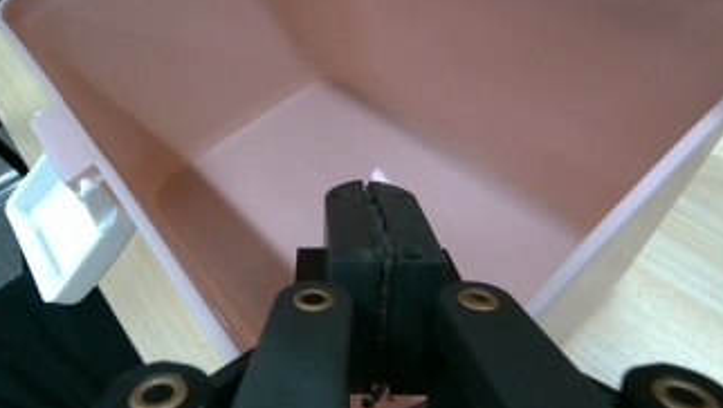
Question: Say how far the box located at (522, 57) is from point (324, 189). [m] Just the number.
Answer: 0.120

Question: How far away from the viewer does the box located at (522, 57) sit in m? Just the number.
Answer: 0.197

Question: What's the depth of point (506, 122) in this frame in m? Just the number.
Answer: 0.226

